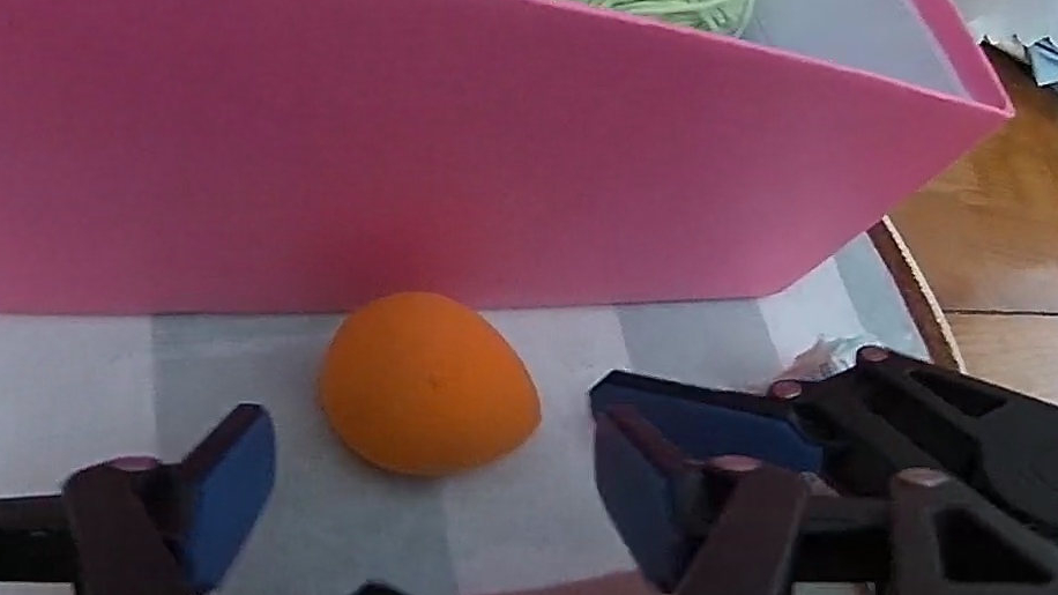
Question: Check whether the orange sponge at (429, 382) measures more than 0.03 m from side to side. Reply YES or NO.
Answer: YES

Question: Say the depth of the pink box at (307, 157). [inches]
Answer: about 6.0 in

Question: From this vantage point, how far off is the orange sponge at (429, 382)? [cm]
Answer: about 17.6 cm

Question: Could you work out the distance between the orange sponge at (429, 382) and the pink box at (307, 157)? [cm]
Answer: about 5.5 cm

